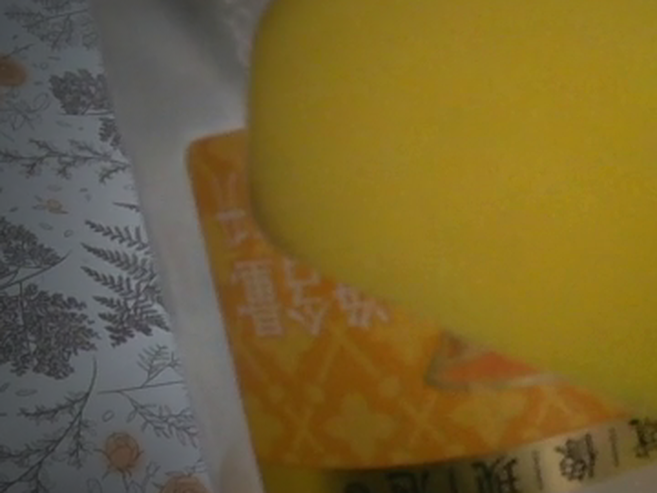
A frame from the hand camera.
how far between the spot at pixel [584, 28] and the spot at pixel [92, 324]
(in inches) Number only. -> 15.6
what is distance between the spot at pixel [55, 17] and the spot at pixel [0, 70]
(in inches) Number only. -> 3.7
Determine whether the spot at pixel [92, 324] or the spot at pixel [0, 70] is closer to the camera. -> spot at pixel [92, 324]
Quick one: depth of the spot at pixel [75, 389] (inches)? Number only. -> 14.4
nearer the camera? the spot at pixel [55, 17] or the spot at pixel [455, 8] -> spot at pixel [455, 8]
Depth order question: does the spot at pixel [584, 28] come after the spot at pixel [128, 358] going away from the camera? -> no
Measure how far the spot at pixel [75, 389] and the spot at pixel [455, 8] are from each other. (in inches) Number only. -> 14.4
